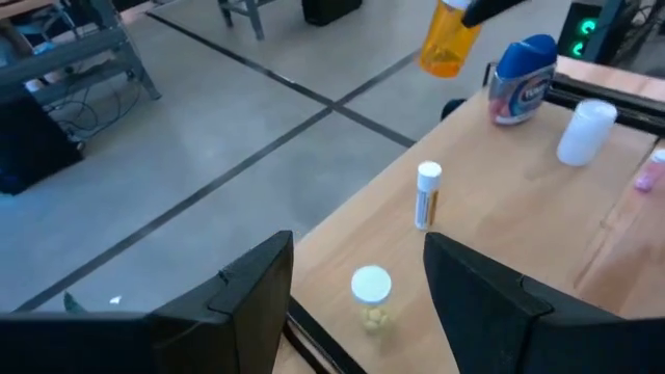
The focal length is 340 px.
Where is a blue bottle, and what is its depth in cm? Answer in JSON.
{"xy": [522, 79], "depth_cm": 35.7}
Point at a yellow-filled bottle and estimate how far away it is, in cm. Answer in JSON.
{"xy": [371, 297], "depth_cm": 21.6}
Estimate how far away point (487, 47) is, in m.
2.52
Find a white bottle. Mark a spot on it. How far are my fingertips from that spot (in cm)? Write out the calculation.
Where the fingertips would meet: at (365, 248), depth: about 11.0 cm
White bottle: at (585, 132), depth: about 31.6 cm
Ahead = object depth - fingertip depth = 31.6 - 11.0 = 20.6 cm
Right of the fingertips: about 22.8 cm
Down from the fingertips: about -7.3 cm
Straight-line distance = sqrt(ahead^2 + right^2 + down^2) = sqrt(20.6^2 + 22.8^2 + (-7.3)^2) = 31.6 cm
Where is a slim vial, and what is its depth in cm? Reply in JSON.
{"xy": [426, 194], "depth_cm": 28.1}
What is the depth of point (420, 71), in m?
2.40
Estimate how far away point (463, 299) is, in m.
0.08
